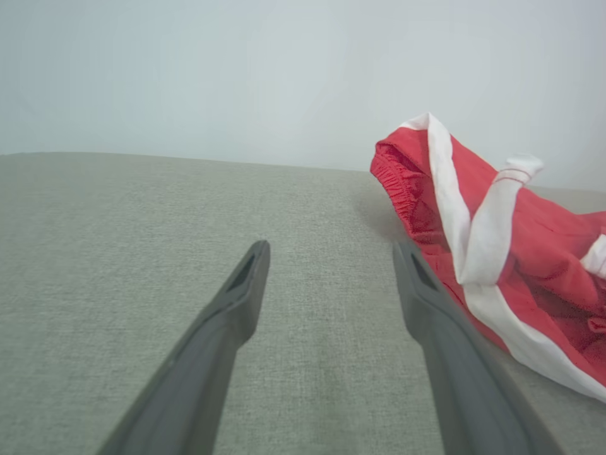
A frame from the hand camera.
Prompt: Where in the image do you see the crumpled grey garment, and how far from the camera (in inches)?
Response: Not visible.

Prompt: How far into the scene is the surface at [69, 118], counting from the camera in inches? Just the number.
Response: 18.8

